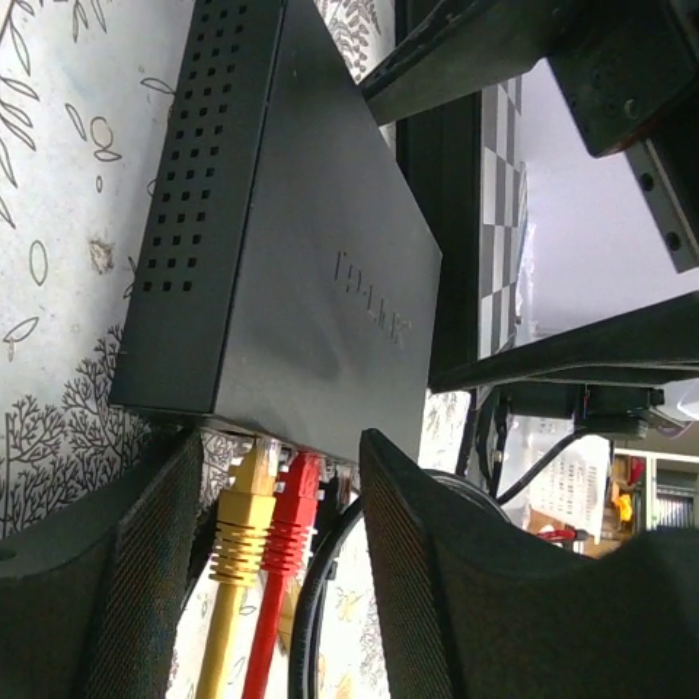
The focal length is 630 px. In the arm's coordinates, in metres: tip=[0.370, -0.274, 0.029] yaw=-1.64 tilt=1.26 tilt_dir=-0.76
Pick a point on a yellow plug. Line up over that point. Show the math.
Yellow plug: pixel (246, 498)
Where the gripper would land: (277, 434)
Gap right in the picture ≈ -0.003 m
Gap up in the picture ≈ -0.015 m
Picture right, in the arm's axes = (cos(yaw), sin(yaw)) = (cos(-1.64), sin(-1.64)) = (-0.069, -0.998)
Picture up, in the arm's axes = (-sin(yaw), cos(yaw)) = (0.998, -0.069)
Move = gap right · picture right + gap up · picture up = -0.003 · (-0.069, -0.998) + (-0.015) · (0.998, -0.069) = (-0.015, 0.004) m
New position = tip + move = (0.370, -0.274) + (-0.015, 0.004) = (0.355, -0.270) m
Length of the move = √((-0.015)² + 0.004²) = 0.016 m
Lined up already (within 0.02 m)? 0.016 < 0.02, so yes
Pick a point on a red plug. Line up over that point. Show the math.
Red plug: pixel (299, 479)
Where the gripper would land: (277, 434)
Gap right in the picture ≈ 0.019 m
Gap up in the picture ≈ -0.016 m
Picture right, in the arm's axes = (cos(yaw), sin(yaw)) = (cos(-1.64), sin(-1.64)) = (-0.069, -0.998)
Picture up, in the arm's axes = (-sin(yaw), cos(yaw)) = (0.998, -0.069)
Move = gap right · picture right + gap up · picture up = 0.019 · (-0.069, -0.998) + (-0.016) · (0.998, -0.069) = (-0.017, -0.018) m
New position = tip + move = (0.370, -0.274) + (-0.017, -0.018) = (0.353, -0.292) m
Length of the move = √((-0.017)² + (-0.018)²) = 0.025 m
Lined up already (within 0.02 m)? 0.025 ≥ 0.02, so no
